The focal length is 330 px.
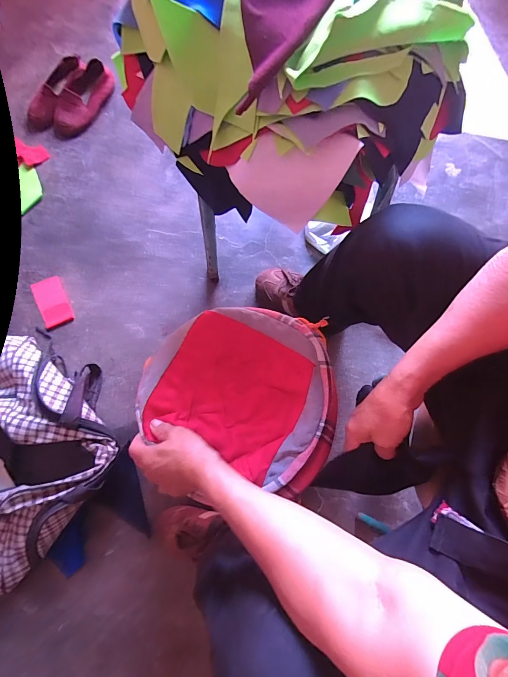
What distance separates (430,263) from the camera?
0.355 meters

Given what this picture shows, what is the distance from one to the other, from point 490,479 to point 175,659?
646mm

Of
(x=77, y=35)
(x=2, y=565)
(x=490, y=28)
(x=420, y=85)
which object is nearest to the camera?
(x=420, y=85)

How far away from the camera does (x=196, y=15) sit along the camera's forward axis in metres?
0.319

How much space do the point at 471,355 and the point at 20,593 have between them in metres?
0.851

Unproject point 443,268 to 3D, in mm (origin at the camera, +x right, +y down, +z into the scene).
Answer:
(202, -75, 353)

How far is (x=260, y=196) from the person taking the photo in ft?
1.227

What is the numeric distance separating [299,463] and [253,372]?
0.135 metres

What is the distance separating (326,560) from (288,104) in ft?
1.370

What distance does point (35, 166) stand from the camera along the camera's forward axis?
0.878m

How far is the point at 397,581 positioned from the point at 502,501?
0.423 feet

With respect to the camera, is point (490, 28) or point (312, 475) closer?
point (312, 475)

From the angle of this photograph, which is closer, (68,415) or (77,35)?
(68,415)

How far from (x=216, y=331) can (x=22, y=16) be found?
4.086 ft

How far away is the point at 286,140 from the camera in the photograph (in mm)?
342

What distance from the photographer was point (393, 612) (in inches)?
8.84

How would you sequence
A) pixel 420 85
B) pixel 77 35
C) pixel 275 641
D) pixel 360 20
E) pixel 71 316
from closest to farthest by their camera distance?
pixel 275 641, pixel 360 20, pixel 420 85, pixel 71 316, pixel 77 35

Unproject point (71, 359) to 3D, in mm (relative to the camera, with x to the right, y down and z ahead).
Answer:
(-413, 47, 748)

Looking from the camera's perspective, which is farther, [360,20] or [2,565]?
[2,565]

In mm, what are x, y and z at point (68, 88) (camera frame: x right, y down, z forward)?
(-489, -658, 875)

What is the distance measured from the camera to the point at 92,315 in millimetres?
781

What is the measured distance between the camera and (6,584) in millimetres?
596

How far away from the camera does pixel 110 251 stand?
0.830 m
